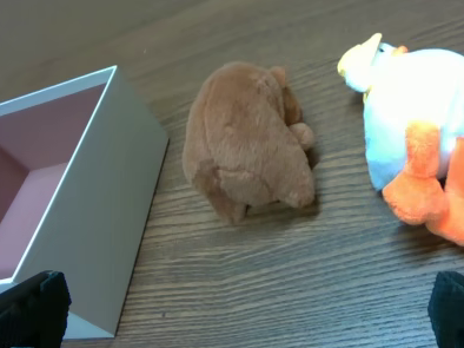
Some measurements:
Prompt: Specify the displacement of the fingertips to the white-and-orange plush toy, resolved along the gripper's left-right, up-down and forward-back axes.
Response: 9.8 cm right, 0.1 cm up and 12.0 cm forward, gripper frame.

